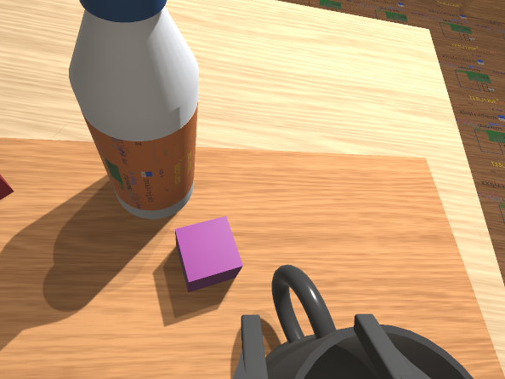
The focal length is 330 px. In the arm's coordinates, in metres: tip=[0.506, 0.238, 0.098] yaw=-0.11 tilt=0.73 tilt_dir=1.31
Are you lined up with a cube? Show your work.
Cube: at (207, 253)
Going straight down, the gripper lands at: (255, 337)
Error right in the image ≈ -0.032 m
Error up in the image ≈ 0.043 m
Image right, in the arm's axes = (cos(yaw), sin(yaw)) = (cos(-0.11), sin(-0.11)) = (0.994, -0.110)
Image up, in the arm's axes = (-sin(yaw), cos(yaw)) = (0.110, 0.994)
Move = error right × image right + error up × image up = -0.032 × (0.994, -0.110) + 0.043 × (0.110, 0.994) = (-0.027, 0.046) m
Goal = tip + move = (0.506, 0.238) + (-0.027, 0.046) = (0.479, 0.284) m
Distance to move = √((-0.027)² + 0.046²) = 0.053 m
Lined up (within 0.02 m)? 0.053 ≥ 0.02, so no
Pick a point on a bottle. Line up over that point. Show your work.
Bottle: at (137, 93)
Going straight down, the gripper lands at: (255, 337)
Error right in the image ≈ -0.066 m
Error up in the image ≈ 0.079 m
Image right, in the arm's axes = (cos(yaw), sin(yaw)) = (cos(-0.11), sin(-0.11)) = (0.994, -0.110)
Image up, in the arm's axes = (-sin(yaw), cos(yaw)) = (0.110, 0.994)
Move = error right × image right + error up × image up = -0.066 × (0.994, -0.110) + 0.079 × (0.110, 0.994) = (-0.057, 0.086) m
Goal = tip + move = (0.506, 0.238) + (-0.057, 0.086) = (0.449, 0.324) m
Distance to move = √((-0.057)² + 0.086²) = 0.103 m
Lined up already (within 0.02 m)? 0.103 ≥ 0.02, so no
